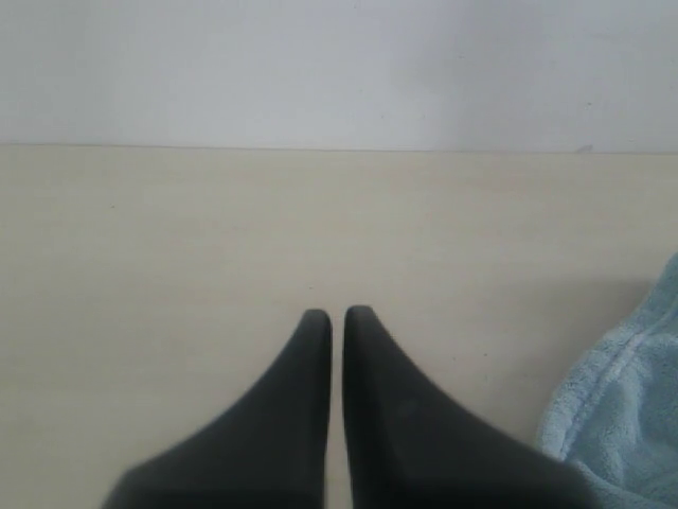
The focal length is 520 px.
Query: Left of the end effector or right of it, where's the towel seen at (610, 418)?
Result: right
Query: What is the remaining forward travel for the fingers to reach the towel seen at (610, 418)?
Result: 161 mm
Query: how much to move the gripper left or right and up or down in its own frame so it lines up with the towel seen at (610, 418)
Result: right by 166 mm; down by 148 mm
